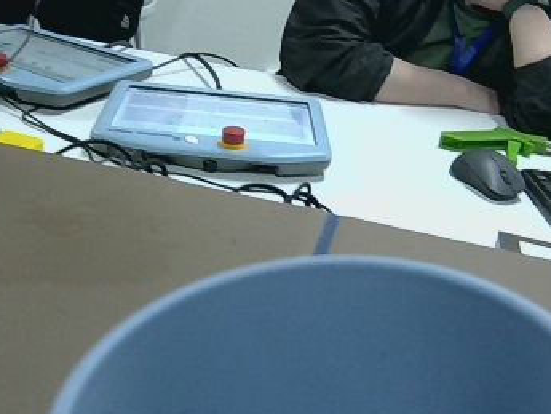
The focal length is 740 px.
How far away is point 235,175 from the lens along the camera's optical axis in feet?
2.87

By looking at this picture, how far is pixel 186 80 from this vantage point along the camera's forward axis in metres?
1.12

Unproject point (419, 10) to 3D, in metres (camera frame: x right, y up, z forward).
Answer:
(0.242, 0.332, 1.237)

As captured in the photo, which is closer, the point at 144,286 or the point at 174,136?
the point at 144,286

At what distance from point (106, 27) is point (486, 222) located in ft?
3.60

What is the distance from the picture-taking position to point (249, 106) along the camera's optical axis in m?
1.02

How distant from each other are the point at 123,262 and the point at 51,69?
2.074 feet

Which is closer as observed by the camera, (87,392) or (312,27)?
(87,392)

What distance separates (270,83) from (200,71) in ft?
0.40

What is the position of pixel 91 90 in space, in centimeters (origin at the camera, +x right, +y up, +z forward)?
(-25.8, 16.4, 102.6)

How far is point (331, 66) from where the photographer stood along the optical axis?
1180mm

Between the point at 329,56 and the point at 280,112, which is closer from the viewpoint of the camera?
the point at 280,112

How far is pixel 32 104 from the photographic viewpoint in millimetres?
999

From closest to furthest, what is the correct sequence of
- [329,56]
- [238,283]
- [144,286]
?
[238,283] → [144,286] → [329,56]

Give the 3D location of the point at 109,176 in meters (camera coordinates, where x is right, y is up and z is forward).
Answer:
(-0.140, 0.026, 0.618)

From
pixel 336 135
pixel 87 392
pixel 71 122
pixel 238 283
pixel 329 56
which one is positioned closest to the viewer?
pixel 87 392

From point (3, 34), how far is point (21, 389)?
0.93m

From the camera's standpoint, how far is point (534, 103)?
1112mm

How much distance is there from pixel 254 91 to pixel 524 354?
999mm

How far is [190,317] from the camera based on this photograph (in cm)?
19.6

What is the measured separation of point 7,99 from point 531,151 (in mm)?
744

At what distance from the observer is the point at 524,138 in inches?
42.86

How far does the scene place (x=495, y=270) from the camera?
55.8cm
